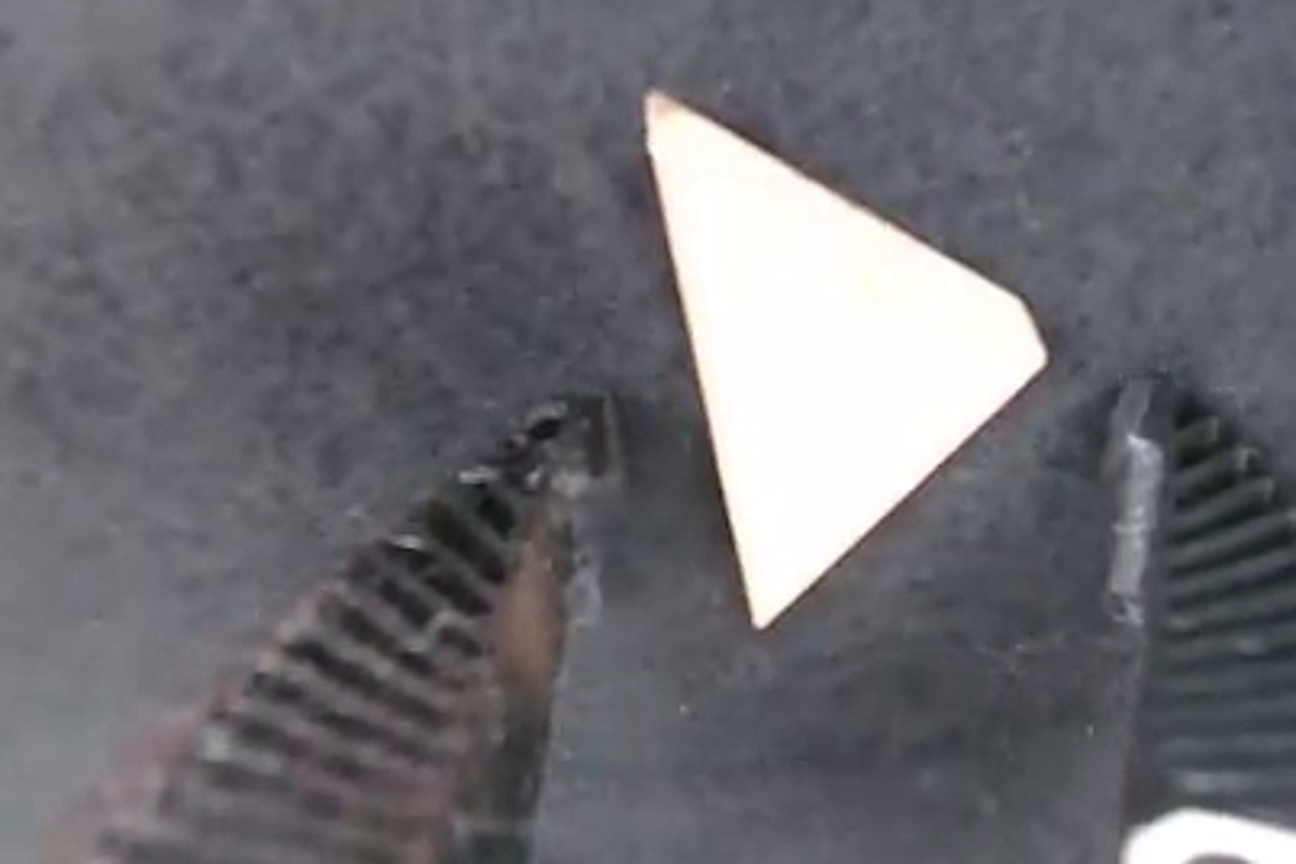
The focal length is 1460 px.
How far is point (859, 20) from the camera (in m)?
0.102
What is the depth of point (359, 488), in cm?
12.2
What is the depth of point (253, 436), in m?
0.120
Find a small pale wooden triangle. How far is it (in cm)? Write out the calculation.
Position in the image: (855, 353)
Edge pixels: (697, 363), (1012, 294)
Apparent span = √((1012 − 697)² + (363 − 294)²) = 322 px
True span ≈ 2.5 cm
Distance = focal length × true span ÷ apparent span = 1460 × 2.5 ÷ 322 = 11.3 cm
